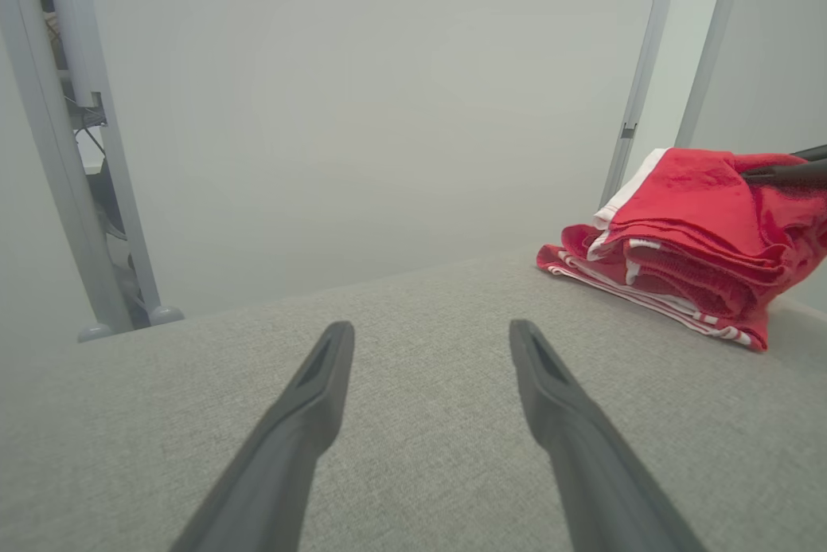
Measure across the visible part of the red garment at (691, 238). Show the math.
Real span ≈ 14.4 cm
Edges: (662, 312), (726, 152)
Span in pixels = √((726 − 662)² + (312 − 152)²) = 172 px
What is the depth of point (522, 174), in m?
0.817
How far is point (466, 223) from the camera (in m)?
0.785
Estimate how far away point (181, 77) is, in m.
0.441
